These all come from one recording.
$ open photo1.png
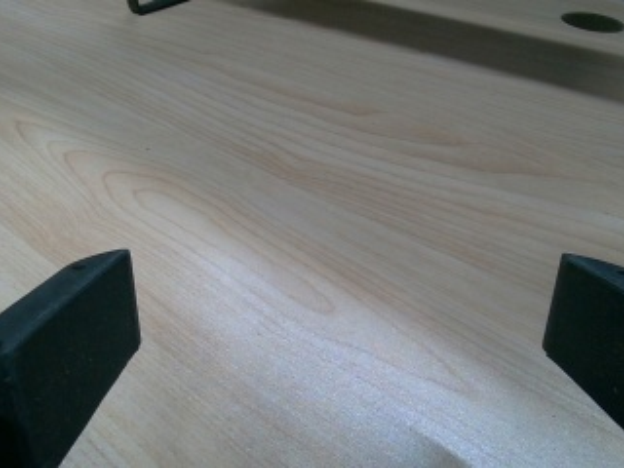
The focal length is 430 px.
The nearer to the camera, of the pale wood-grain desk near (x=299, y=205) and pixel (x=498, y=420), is pixel (x=498, y=420).
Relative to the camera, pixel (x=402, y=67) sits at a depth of 33.3 cm.
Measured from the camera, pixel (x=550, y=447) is 13.4 cm away.
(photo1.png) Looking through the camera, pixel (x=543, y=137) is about 26.8 cm away.
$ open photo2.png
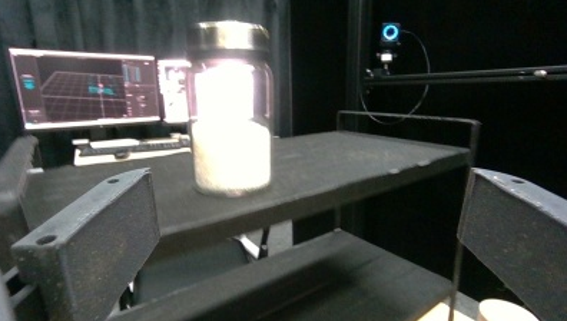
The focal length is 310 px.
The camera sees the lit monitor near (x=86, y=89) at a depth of 163.7 cm.
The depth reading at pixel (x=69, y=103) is 159.4 cm.
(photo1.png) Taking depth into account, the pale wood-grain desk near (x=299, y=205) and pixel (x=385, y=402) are 10.3 cm apart.
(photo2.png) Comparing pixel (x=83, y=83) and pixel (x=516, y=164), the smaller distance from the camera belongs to pixel (x=516, y=164).
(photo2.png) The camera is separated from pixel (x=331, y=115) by 146.1 cm.
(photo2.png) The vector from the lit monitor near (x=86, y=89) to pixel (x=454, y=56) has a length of 176.7 cm.
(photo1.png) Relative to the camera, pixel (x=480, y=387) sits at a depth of 14.8 cm.
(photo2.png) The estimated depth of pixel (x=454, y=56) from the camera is 119.4 cm.
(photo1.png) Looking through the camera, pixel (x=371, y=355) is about 15.4 cm away.
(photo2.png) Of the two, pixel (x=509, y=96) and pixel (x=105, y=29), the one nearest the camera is pixel (x=509, y=96).
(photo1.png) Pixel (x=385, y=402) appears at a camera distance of 14.2 cm.
